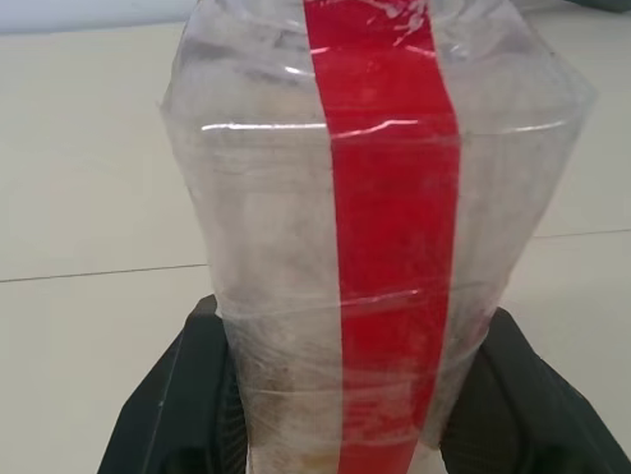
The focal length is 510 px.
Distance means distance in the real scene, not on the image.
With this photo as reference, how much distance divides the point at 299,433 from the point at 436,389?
0.78 inches

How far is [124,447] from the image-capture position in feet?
0.190

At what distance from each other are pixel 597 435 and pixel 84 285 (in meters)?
0.209

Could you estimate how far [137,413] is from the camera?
0.060 meters

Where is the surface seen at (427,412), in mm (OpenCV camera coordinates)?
(15, 24, 68)

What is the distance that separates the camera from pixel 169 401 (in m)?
0.059

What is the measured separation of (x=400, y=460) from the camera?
0.240 ft

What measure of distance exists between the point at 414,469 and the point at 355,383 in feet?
0.083

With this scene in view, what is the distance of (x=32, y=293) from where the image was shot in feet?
0.712

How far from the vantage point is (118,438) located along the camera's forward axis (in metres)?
0.059

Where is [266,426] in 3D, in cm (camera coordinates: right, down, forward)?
(-0.7, 2.7, 7.0)

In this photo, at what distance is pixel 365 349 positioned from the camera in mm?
61

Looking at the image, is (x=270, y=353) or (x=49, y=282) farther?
(x=49, y=282)

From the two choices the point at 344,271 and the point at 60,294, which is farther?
the point at 60,294

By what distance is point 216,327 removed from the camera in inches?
2.72
